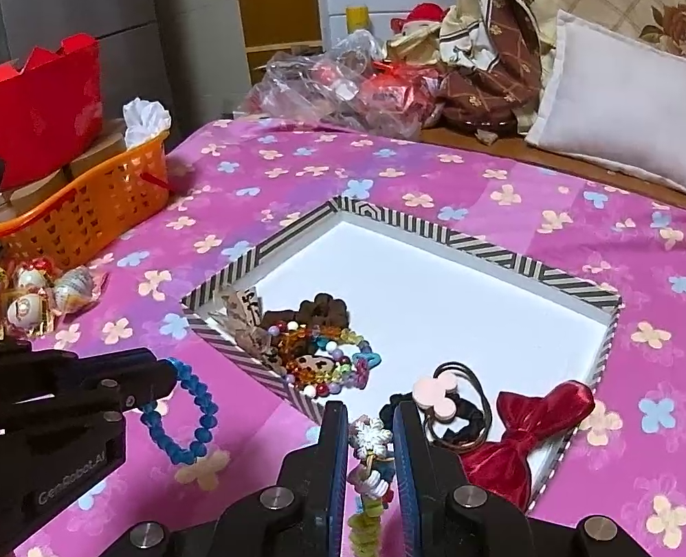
1. What's the camera's distance to the spot at 596,301?
approximately 12.9 in
2. What's the camera's distance to the spot at 610,269?
approximately 15.9 in
3. What's the camera's distance to the spot at 232,51?
approximately 54.9 in
4. What's the camera's distance to the spot at 283,95?
approximately 33.1 in
5. What's the camera's distance to the spot at 229,314?
approximately 14.4 in
6. What's the camera's distance to the spot at 416,137?
approximately 31.9 in
